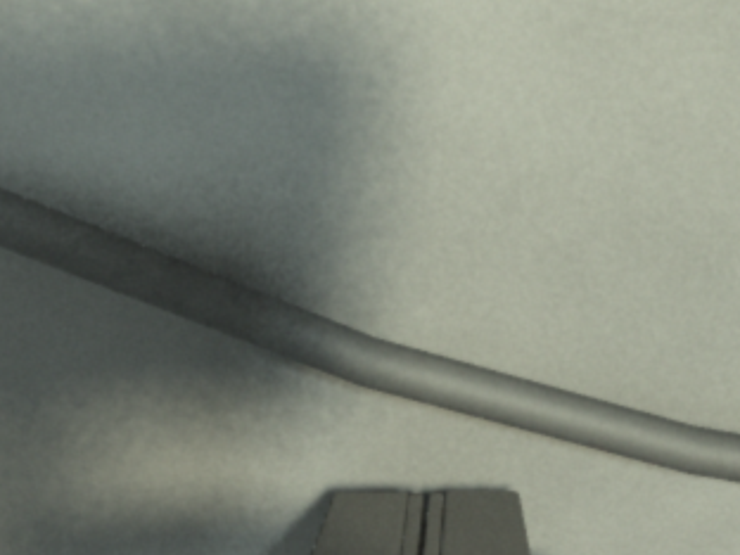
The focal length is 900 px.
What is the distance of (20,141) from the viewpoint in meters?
0.097

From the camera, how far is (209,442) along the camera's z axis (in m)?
0.114

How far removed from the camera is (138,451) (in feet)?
0.381

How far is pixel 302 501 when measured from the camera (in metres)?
0.116

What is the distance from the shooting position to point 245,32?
0.087m
